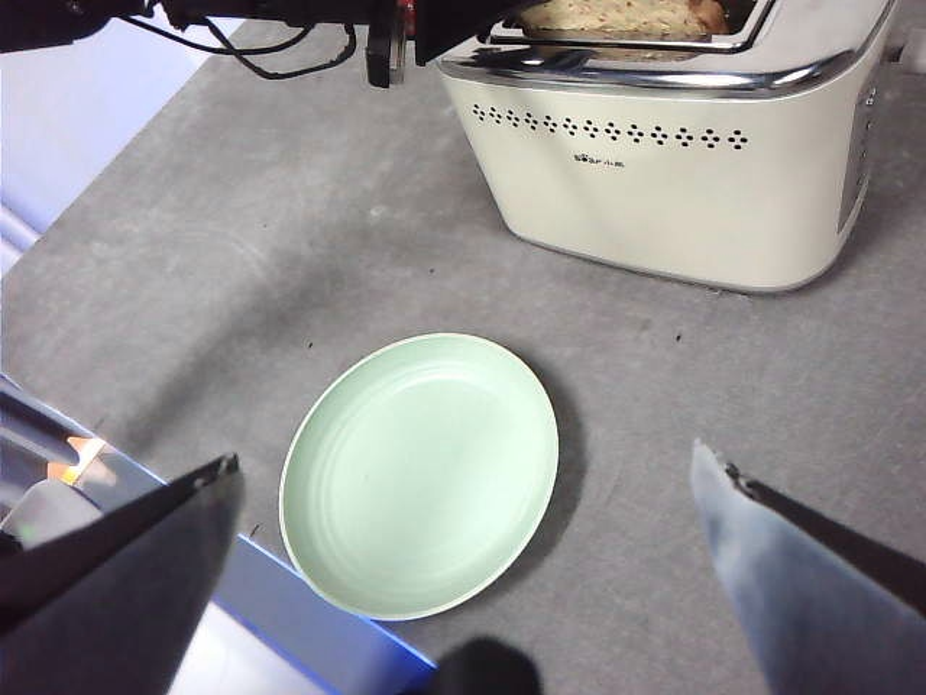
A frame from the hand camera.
> Before the grasp: does the plate fit within a 10 cm grip aperture? (Y/N)
N
> How far back from the lens is the plate (centimetres)? Just the number.
44.7
